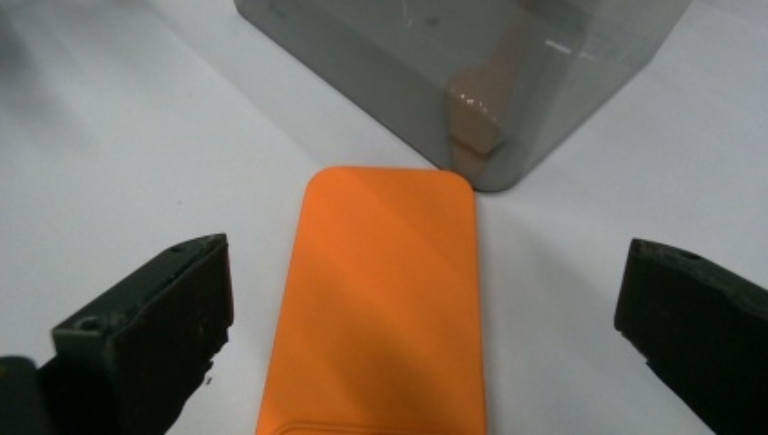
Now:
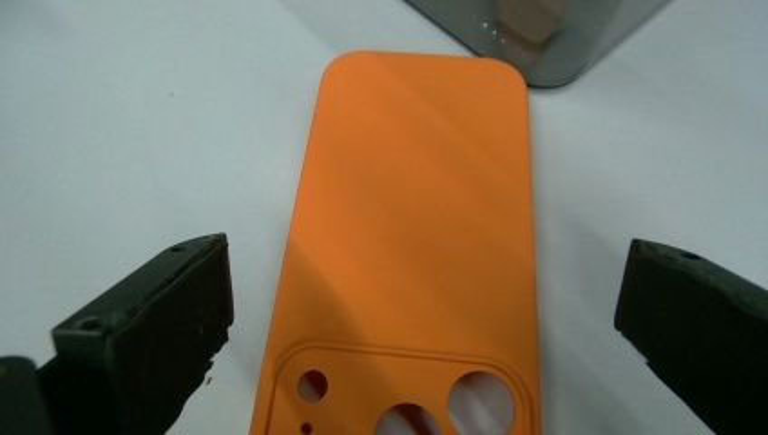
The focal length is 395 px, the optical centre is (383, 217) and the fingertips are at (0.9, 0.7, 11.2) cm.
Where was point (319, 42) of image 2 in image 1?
[305, 156]
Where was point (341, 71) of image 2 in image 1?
[323, 184]
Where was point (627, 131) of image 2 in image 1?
[559, 226]
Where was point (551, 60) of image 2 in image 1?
[495, 168]
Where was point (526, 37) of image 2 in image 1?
[474, 148]
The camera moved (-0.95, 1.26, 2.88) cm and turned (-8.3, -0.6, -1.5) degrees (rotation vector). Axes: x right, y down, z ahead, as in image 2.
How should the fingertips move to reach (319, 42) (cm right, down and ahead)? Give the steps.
Same point in image 1: (305, 156)
Lens distortion: small
Without the rotation = (305, 156) rotated by (8.3, 0.6, 1.5) degrees = (309, 94)
Disparity in y = 94 − 42 = 52 px
Pixels from centre = 94 − 217 = -123 px
Depth = (focal length × move down − pixels from centre × move ahead) ÷ disparity = (395 × 1.26 − (-123) × 2.88) ÷ 52 = (497.7 − (-354.24)) ÷ 52 = 851.94 ÷ 52 = 16.4 cm
Right of the camera = (x − centre x) × depth ÷ focal length = (319 − 383) × 16.4 ÷ 395 = -2.7 cm
Down from the camera = (y − centre y) × depth ÷ focal length = (42 − 217) × 16.4 ÷ 395 = -7.3 cm
From the fingertips = (right, down, depth) − fingertips = (-2.7, -7.3, 16.4) − (0.9, 0.7, 11.2) = (-3.6, -8.0, 5.2) cm
Between the fingers? no
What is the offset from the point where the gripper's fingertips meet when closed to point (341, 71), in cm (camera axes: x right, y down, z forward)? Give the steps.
Same point in image 1: (323, 184)
Lens distortion: small
Without the rotation = (323, 184) rotated by (8.3, 0.6, 1.5) degrees = (328, 124)
Disparity in y = 124 − 71 = 53 px
Pixels from centre = 124 − 217 = -93 px
Depth = (focal length × move down − pixels from centre × move ahead) ÷ disparity = (395 × 1.26 − (-93) × 2.88) ÷ 53 = (497.7 − (-267.84)) ÷ 53 = 765.54 ÷ 53 = 14.4 cm
Right of the camera = (x − centre x) × depth ÷ focal length = (341 − 383) × 14.4 ÷ 395 = -1.5 cm
Down from the camera = (y − centre y) × depth ÷ focal length = (71 − 217) × 14.4 ÷ 395 = -5.3 cm
From the fingertips = (right, down, depth) − fingertips = (-1.5, -5.3, 14.4) − (0.9, 0.7, 11.2) = (-2.4, -6.0, 3.2) cm
Between the fingers? no
